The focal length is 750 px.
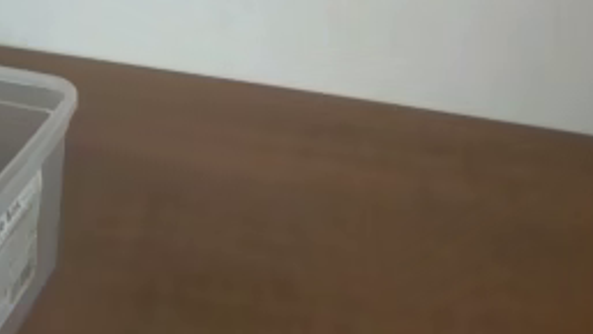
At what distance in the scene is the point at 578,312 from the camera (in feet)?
1.384

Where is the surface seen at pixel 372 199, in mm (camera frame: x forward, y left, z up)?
(493, -49, -21)

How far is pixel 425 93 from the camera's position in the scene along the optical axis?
0.627m

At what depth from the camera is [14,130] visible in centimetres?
34.5

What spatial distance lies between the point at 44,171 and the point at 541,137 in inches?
17.14

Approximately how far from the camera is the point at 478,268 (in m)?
0.443

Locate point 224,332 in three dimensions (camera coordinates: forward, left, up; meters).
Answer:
(0.362, 0.035, -0.080)

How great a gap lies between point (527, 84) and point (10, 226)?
46.1 centimetres

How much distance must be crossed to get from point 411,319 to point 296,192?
0.128 metres

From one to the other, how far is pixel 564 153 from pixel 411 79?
131 millimetres

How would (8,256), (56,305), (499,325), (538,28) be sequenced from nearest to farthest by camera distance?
(8,256) → (56,305) → (499,325) → (538,28)

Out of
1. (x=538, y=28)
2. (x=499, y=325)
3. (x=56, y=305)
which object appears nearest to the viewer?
(x=56, y=305)

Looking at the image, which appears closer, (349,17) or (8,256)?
(8,256)

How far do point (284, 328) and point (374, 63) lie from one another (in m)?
0.304

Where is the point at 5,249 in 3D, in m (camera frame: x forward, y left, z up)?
(0.277, 0.110, -0.032)

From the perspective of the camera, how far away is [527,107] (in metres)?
0.629

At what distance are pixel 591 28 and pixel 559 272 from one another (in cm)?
23.4

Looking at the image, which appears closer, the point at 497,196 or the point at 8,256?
the point at 8,256

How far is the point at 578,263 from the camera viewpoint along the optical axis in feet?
1.522

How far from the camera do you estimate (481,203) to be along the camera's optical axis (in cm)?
50.9

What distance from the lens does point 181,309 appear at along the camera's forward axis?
0.372 metres

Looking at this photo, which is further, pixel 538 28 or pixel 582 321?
pixel 538 28

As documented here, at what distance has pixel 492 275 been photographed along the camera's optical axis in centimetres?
43.8
